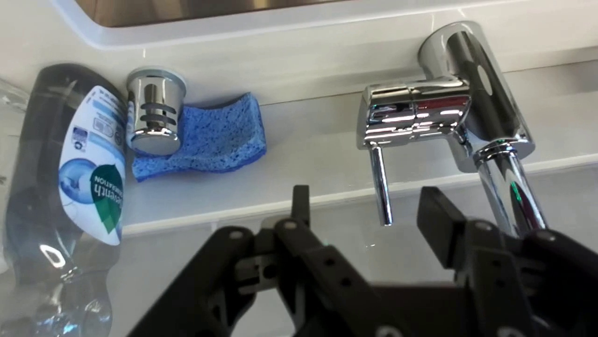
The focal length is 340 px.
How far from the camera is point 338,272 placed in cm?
9.1

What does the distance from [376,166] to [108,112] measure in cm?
20.4

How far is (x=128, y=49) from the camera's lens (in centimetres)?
24.7

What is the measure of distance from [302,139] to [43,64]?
0.672ft

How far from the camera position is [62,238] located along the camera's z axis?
20.3 centimetres

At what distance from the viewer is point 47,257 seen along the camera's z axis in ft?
0.651

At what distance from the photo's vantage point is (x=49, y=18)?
0.217 metres

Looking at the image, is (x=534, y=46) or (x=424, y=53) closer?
(x=424, y=53)

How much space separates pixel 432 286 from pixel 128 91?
10.28 inches

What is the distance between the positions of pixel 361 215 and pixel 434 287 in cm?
20.1

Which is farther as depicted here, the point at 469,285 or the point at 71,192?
the point at 71,192

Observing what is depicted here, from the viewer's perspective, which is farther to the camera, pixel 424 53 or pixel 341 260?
pixel 424 53

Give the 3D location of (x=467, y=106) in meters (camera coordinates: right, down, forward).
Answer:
(0.119, -0.046, 0.246)

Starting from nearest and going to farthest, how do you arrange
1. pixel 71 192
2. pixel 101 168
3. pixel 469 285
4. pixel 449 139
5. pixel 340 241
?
pixel 469 285
pixel 71 192
pixel 101 168
pixel 449 139
pixel 340 241

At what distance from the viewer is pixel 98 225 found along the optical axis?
0.222 m

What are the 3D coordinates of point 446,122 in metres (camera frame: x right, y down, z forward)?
(0.105, -0.035, 0.249)

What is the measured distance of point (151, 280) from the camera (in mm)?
276

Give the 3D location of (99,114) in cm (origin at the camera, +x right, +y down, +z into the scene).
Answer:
(-14.5, -4.0, 24.6)

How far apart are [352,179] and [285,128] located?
0.079 metres

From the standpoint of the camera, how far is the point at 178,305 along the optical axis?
0.085m

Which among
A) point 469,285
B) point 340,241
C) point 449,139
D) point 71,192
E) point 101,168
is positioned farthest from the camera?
point 340,241

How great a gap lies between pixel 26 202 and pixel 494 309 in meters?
0.240

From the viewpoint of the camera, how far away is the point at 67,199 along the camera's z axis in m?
0.209
